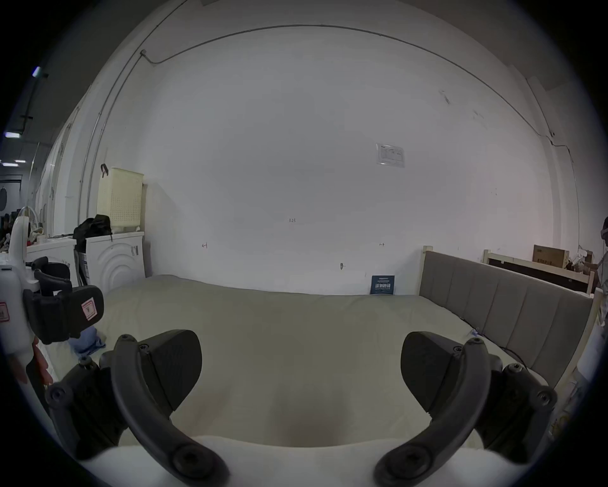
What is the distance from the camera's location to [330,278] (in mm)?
1168

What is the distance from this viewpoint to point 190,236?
3.851 feet

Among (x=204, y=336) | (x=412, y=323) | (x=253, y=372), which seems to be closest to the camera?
(x=253, y=372)

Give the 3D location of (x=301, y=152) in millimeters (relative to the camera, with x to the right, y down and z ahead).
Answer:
(-14, -610, 1098)

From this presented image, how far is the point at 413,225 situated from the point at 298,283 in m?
0.897

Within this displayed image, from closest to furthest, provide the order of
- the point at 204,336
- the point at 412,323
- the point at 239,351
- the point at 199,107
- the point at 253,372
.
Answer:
the point at 253,372, the point at 239,351, the point at 204,336, the point at 412,323, the point at 199,107

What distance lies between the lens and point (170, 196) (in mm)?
1151

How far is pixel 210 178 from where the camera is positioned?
3.700ft

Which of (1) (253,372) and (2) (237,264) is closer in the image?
(1) (253,372)

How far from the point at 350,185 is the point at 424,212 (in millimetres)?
592

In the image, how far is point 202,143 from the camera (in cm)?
110.0

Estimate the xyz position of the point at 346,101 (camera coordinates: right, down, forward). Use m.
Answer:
(0.317, -1.063, 1.045)

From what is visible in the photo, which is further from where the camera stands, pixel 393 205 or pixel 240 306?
pixel 393 205

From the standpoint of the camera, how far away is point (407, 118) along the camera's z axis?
103.8 cm

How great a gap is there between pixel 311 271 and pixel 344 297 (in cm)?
27.0

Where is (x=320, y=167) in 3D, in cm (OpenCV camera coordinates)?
(10.6, -49.9, 110.6)

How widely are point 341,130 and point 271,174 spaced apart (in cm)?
58.1

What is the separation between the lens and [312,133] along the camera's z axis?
108.2 cm

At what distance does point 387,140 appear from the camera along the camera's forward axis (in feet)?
3.504

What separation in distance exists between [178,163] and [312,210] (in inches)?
45.05

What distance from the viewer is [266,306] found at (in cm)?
89.1

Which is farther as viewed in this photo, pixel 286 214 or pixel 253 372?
pixel 286 214

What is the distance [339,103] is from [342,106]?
3.6 centimetres
